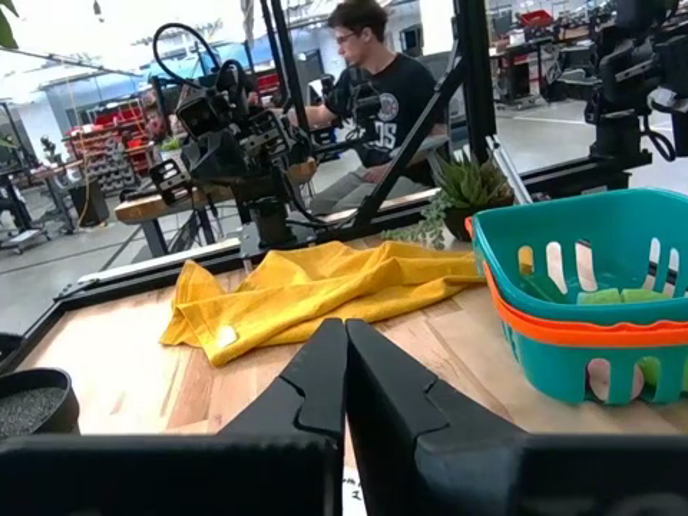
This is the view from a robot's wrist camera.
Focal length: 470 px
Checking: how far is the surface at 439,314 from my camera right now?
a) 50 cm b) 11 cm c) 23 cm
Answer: a)
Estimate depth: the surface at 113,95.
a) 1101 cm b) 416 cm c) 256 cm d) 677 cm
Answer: b)
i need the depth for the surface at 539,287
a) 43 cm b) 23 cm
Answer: a)
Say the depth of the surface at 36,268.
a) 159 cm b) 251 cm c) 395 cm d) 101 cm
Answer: c)
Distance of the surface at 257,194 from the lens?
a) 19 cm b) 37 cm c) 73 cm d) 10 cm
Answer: c)
